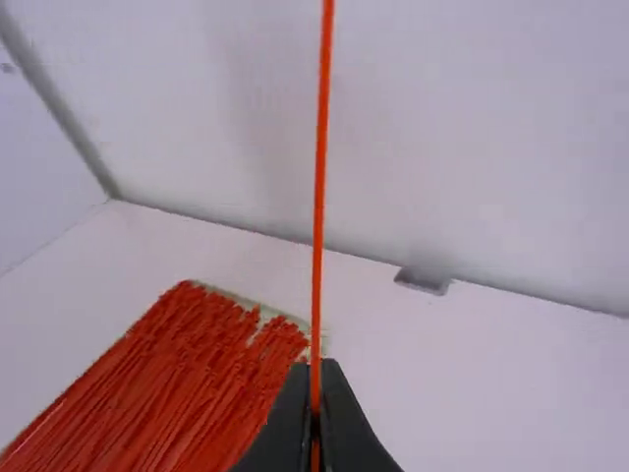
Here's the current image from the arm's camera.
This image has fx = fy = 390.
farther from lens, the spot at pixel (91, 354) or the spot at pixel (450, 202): the spot at pixel (91, 354)
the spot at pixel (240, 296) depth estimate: 0.516 metres
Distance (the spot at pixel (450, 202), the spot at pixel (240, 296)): 0.290 metres
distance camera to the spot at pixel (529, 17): 0.287 metres
